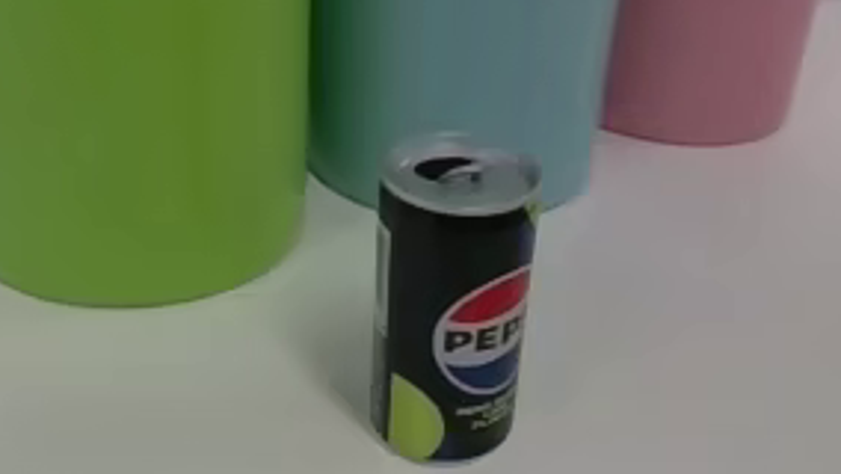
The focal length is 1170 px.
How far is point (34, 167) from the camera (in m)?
0.441
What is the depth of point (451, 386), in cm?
38.9
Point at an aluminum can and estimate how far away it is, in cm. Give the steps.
Position in the image: (451, 300)
Endpoints: (450, 464), (459, 153)
Apparent span = sqrt((459 - 450)**2 + (464 - 153)**2) = 311 px
Real span ~ 10.8 cm
Distance = focal length * real span / apparent span = 1170 * 10.8 / 311 = 40.6 cm
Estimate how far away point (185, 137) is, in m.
0.443
